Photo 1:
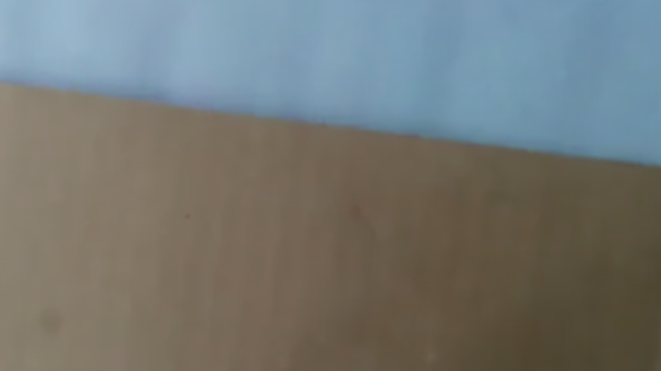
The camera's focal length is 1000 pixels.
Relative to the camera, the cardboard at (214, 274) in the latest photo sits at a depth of 27.8 centimeters.
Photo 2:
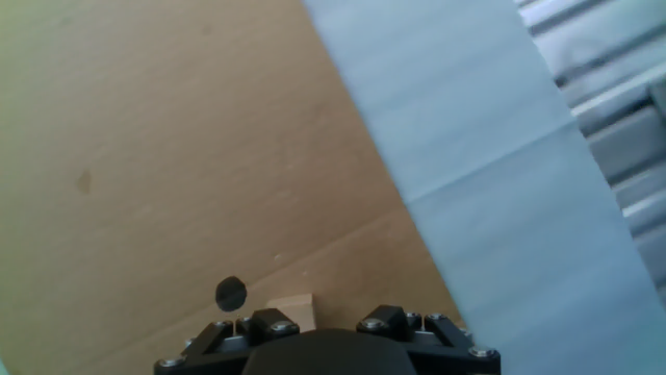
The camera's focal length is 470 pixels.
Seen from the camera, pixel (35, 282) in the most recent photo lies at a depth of 31.2 centimeters.
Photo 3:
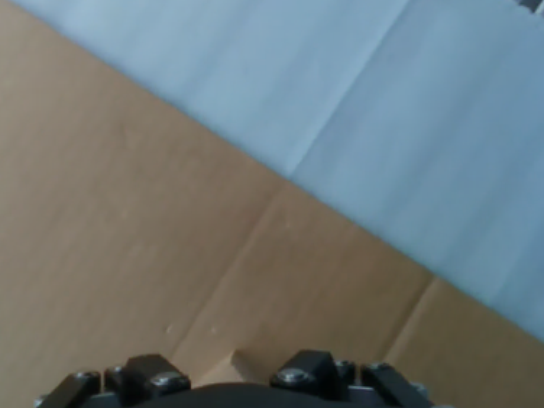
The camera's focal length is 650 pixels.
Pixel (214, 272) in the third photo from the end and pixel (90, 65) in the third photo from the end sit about 6.9 centimeters from each other.
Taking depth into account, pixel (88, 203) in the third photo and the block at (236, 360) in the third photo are 10.7 centimeters apart.
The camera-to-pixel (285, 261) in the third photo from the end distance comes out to 27.8 centimeters.
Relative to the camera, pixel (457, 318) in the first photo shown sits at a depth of 27.7 centimeters.
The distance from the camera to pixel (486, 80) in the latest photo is 32.9 centimeters.
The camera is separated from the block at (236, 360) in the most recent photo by 31.3 centimeters.
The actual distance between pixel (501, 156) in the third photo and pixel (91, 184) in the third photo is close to 20.5 centimeters.
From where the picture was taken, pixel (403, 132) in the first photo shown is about 28.4 centimeters away.
